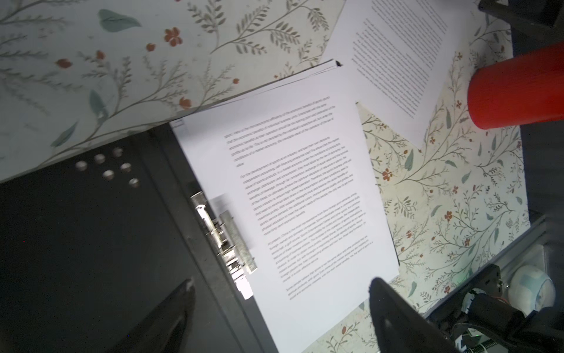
The left/right gap between the gripper fingers and the files located at (304, 199) measures 32 mm right.
Lining my fingers up with the folder located at (77, 244) takes a sideways move of 184 mm left.
For the fingertips to be even with the files located at (304, 199), the arm must advance 153 mm.
The distance between the lens and the folder located at (77, 244) is 179 mm.
